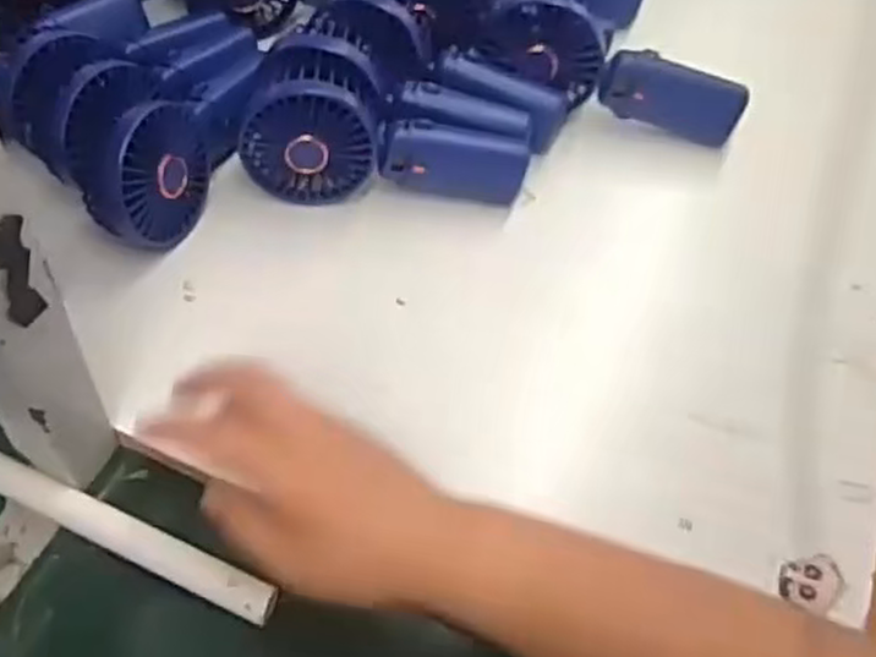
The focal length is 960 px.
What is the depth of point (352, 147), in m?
0.604
